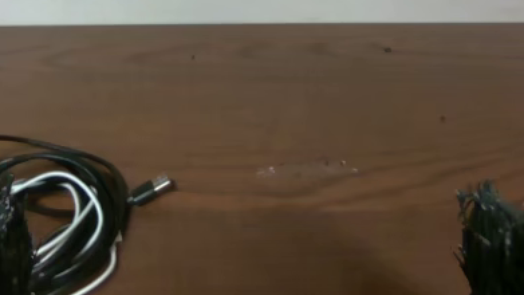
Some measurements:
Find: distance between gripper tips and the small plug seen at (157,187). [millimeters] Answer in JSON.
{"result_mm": 246}
